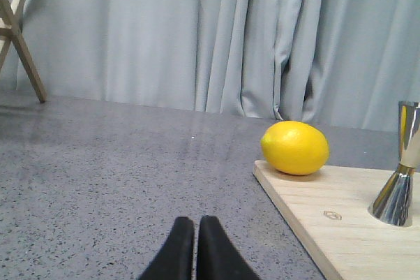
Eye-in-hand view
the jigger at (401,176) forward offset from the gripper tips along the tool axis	20.4 cm
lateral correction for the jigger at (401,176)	right by 20.0 cm
